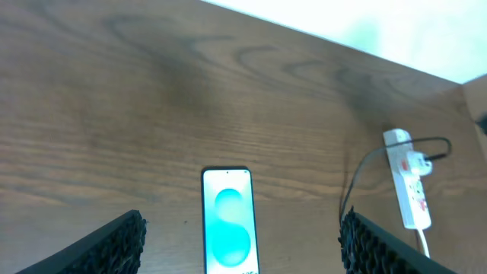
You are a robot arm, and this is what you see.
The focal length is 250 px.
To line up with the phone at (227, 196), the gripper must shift left.
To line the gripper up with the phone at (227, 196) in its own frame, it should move 25 millimeters left and 157 millimeters down.
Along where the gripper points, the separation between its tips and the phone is 206 millimeters.
